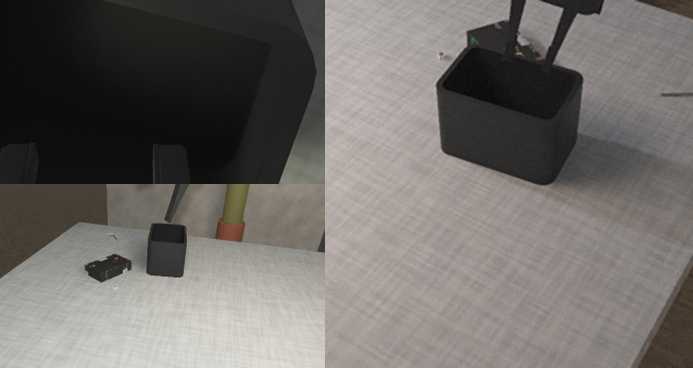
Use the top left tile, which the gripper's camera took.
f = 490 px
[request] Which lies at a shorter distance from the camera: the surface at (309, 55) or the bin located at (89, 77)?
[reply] surface at (309, 55)
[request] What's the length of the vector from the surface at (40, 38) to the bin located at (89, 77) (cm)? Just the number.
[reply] 3
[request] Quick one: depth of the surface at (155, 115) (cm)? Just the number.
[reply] 23
